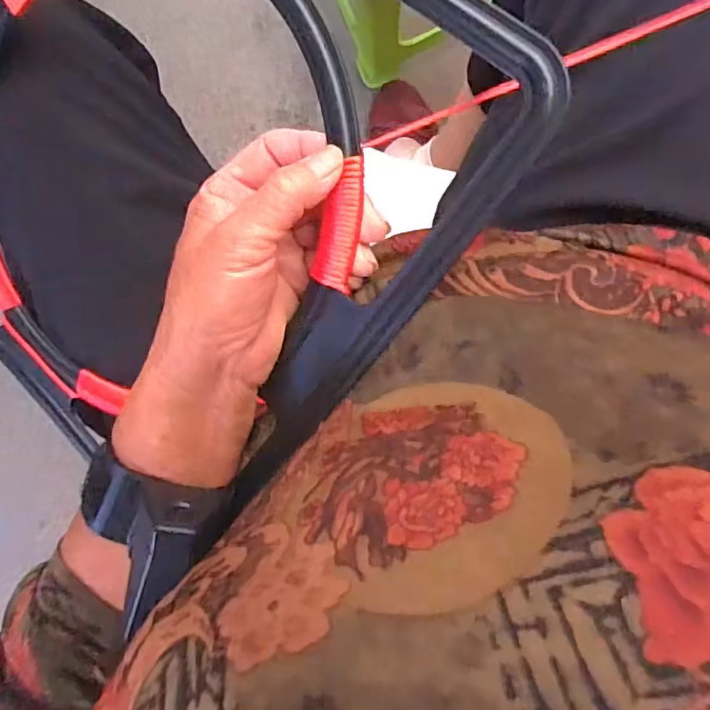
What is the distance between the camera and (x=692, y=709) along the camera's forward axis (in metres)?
0.14

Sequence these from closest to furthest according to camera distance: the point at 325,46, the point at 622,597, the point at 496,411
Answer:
the point at 622,597 < the point at 496,411 < the point at 325,46

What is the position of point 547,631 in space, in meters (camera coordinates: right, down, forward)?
(0.047, 0.067, 0.155)

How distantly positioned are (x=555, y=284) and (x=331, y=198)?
105 millimetres

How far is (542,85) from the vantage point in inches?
8.13

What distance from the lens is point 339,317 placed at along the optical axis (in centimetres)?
26.6

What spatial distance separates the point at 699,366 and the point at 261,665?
168 mm

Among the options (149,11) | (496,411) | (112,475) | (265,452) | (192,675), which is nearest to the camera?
(192,675)

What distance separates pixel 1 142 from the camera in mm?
333

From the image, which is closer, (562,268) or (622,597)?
(622,597)

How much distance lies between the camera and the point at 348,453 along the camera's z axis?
227 mm

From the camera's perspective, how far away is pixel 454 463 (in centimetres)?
19.8

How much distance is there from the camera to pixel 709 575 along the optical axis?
0.15m

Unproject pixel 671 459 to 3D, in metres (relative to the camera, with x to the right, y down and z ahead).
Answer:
(0.087, 0.027, 0.171)

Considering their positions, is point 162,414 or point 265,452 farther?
point 265,452

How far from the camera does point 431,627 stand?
165mm

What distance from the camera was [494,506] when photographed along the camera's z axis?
183 millimetres

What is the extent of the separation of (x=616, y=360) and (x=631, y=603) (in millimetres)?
80

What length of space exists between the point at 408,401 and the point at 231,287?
0.288 ft

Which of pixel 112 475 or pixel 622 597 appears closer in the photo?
pixel 622 597

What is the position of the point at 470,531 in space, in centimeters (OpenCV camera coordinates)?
(3.3, 5.1, 18.0)

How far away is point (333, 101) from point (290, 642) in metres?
0.21

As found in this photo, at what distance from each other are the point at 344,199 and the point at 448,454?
0.389 ft
